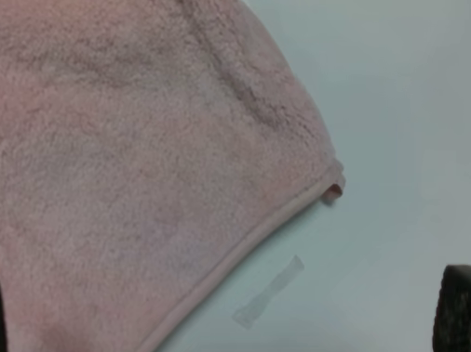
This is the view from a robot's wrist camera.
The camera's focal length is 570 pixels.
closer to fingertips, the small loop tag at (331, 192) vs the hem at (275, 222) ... the hem
